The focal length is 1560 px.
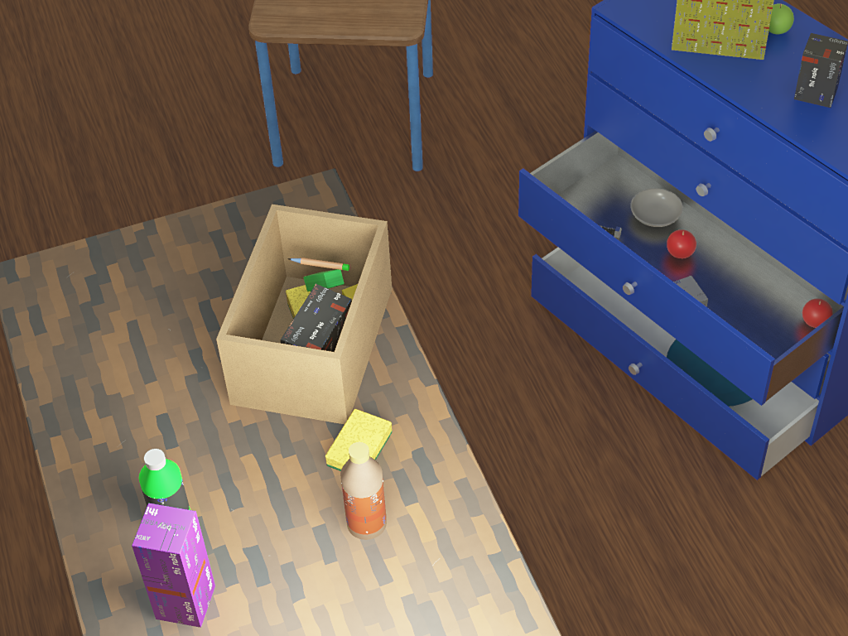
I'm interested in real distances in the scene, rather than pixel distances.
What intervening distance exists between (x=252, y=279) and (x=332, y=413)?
0.255 meters

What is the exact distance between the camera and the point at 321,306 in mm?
2521

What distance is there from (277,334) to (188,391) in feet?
0.600

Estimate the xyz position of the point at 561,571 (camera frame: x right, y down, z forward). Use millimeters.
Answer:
(299, 550, 3379)

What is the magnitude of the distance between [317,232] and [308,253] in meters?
0.062

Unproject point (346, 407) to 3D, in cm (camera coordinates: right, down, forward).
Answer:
(-12.4, 14.3, 250.3)

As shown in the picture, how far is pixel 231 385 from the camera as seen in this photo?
8.276 feet

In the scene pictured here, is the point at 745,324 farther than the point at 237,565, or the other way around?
the point at 745,324

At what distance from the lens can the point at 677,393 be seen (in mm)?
3573

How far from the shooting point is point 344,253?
2.658m

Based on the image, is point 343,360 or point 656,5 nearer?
point 343,360

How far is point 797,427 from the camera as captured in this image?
11.434 ft

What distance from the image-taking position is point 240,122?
4.341 m

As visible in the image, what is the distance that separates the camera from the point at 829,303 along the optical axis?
11.157 feet

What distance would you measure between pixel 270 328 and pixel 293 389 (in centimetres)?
20.6

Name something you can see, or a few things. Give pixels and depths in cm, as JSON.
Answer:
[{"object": "bottle", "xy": [363, 493], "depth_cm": 229.3}, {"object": "box", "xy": [174, 565], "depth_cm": 217.1}]

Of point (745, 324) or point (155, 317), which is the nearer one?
point (155, 317)

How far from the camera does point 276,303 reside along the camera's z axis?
270.1 cm
